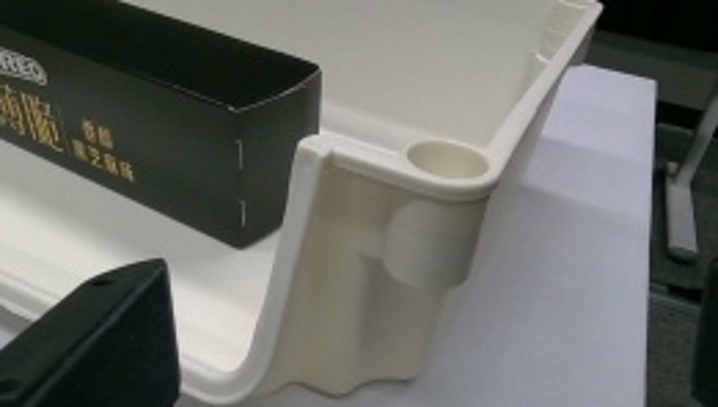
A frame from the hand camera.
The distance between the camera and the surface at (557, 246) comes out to 240 millimetres.
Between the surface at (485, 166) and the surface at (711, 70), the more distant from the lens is the surface at (711, 70).
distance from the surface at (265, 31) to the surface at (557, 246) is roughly 189 millimetres
